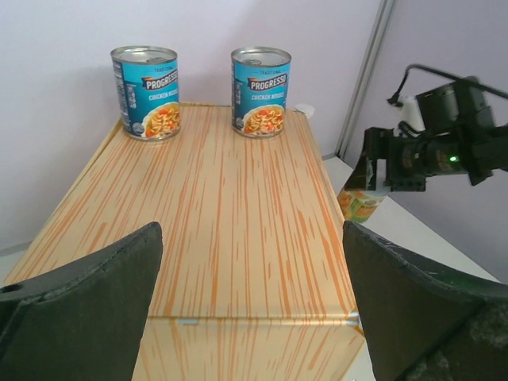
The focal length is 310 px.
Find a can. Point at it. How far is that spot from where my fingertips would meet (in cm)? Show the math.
Where the fingertips would meet: at (251, 229), depth ≈ 14.9 cm
Can: at (145, 69), depth ≈ 38.9 cm
Forward = object depth - fingertip depth = 38.9 - 14.9 = 24.0 cm
Right of the fingertips ≈ -13.8 cm
Down from the fingertips ≈ -17.3 cm
Total distance = √(forward² + right² + down²) = √(24.0² + (-13.8)² + (-17.3)²) = 32.6 cm
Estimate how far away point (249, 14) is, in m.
0.62
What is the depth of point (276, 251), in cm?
29.4
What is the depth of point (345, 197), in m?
0.58
